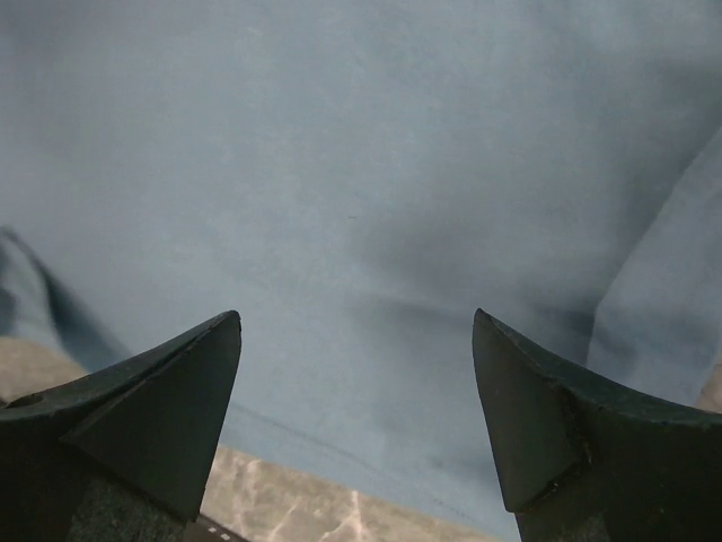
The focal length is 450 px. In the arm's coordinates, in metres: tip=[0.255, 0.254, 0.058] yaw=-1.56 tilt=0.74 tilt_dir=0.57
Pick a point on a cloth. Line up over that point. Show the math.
Cloth: at (346, 172)
Spot straight below the gripper: (406, 285)
Offset right in the image: about -0.027 m
Offset up in the image: about 0.047 m
Image right, in the arm's axes = (cos(yaw), sin(yaw)) = (cos(-1.56), sin(-1.56)) = (0.011, -1.000)
Image up, in the arm's axes = (-sin(yaw), cos(yaw)) = (1.000, 0.011)
Move = offset right * image right + offset up * image up = -0.027 * (0.011, -1.000) + 0.047 * (1.000, 0.011) = (0.047, 0.028) m
New position = tip + move = (0.255, 0.254) + (0.047, 0.028) = (0.302, 0.282) m
Length of the move = sqrt(0.047^2 + 0.028^2) = 0.055 m
Lined up before the move (within 0.02 m)? 0.055 >= 0.02, so no
